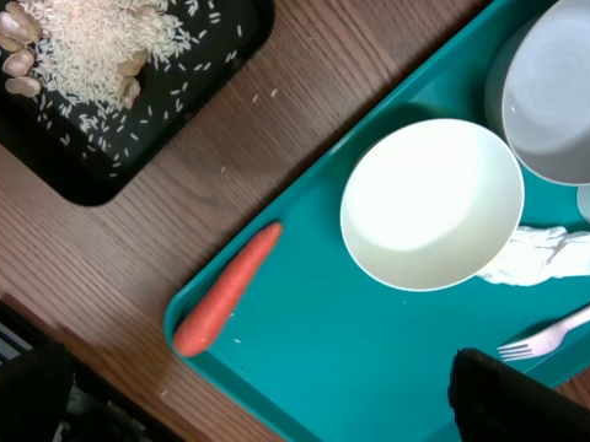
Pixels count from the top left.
> A hand reaching in from which edge of the photo is more likely to knock the orange carrot, left or right? Return JSON.
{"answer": "left"}
> Measuring the gap starting at the orange carrot and ending at the gripper, which direction would the ruler point, from the camera's view, left or right? Return JSON.
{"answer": "right"}
> Suppose a robot drags the small white bowl @ 430,209 a little to the left. Relative to the image, is that away from the centre or toward the centre? Return JSON.
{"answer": "toward the centre"}
